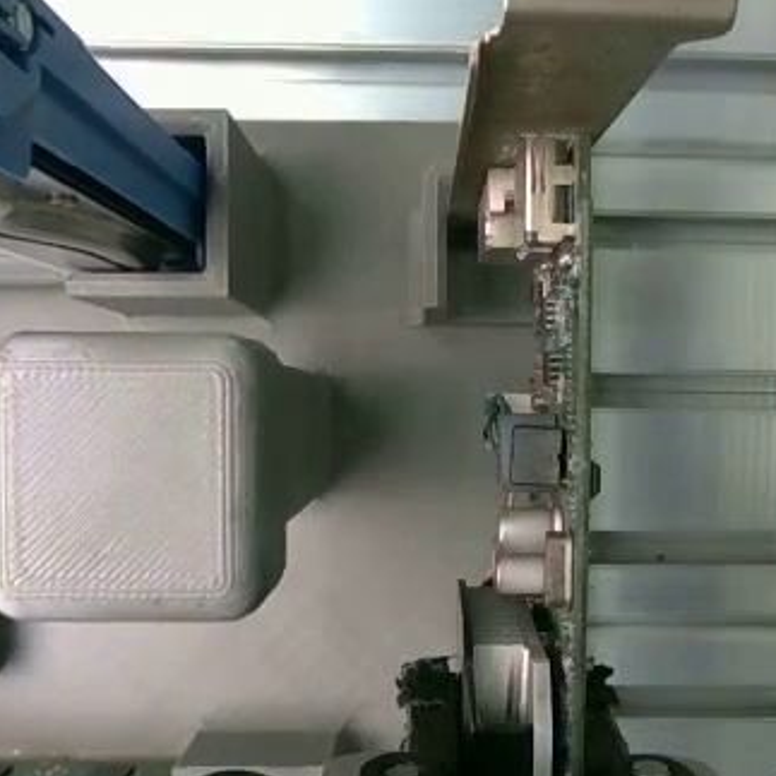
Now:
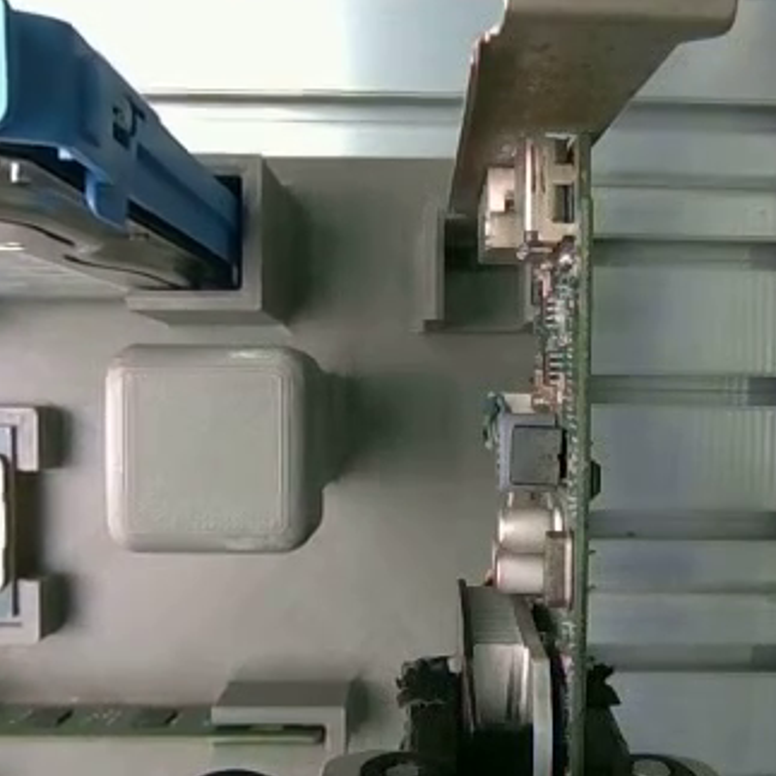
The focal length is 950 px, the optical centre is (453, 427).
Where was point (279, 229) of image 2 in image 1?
[255, 203]
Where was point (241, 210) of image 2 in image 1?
[205, 177]
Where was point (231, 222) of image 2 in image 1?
[193, 191]
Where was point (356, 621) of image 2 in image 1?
[345, 660]
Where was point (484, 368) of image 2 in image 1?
[493, 367]
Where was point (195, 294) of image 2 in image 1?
[149, 277]
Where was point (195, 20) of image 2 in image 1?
out of view
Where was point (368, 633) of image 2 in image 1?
[359, 674]
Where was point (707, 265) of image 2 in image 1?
[751, 247]
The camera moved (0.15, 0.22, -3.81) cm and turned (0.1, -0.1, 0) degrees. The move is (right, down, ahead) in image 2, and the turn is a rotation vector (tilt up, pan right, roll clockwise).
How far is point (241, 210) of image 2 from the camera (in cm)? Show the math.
In image 1: (205, 177)
Lens distortion: small
Corrected for the turn = (205, 177) rotated by (-0.1, 0.1, 0) degrees = (207, 179)
Parallax in x = 207 - 241 = -34 px
Pixels from centre = 207 - 453 = -246 px
Depth = (focal length · move right - pixels from centre · move ahead) / parallax = (950 · 0.15 - (-246) · (-3.81)) / (-34) = (142.5 - 937.26) / (-34) = -794.76 / (-34) = 23.4 cm
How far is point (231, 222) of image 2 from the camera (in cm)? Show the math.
In image 1: (193, 191)
Lens distortion: small
Corrected for the turn = (193, 191) rotated by (-0.1, 0.1, 0) degrees = (195, 193)
Parallax in x = 195 - 231 = -36 px
Pixels from centre = 195 - 453 = -258 px
Depth = (focal length · move right - pixels from centre · move ahead) / parallax = (950 · 0.15 - (-258) · (-3.81)) / (-36) = (142.5 - 982.98) / (-36) = -840.48 / (-36) = 23.3 cm
